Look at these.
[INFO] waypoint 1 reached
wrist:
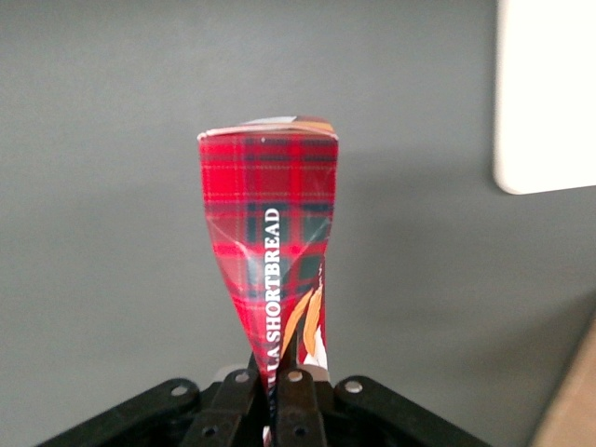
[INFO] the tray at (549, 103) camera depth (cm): 43.6
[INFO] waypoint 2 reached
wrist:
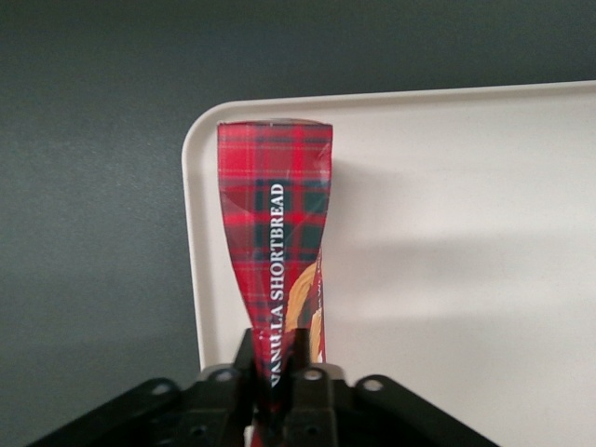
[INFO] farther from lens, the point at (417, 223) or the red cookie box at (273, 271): point at (417, 223)
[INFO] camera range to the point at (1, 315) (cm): 22.4
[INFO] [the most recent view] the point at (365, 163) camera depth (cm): 22.9
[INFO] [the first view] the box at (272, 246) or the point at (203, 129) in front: box at (272, 246)
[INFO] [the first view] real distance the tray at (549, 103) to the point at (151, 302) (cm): 59.0
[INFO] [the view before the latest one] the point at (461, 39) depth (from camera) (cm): 41.8
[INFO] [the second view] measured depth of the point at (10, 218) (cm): 22.2
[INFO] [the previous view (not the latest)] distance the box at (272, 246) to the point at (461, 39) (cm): 42.6
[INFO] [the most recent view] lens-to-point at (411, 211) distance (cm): 23.2
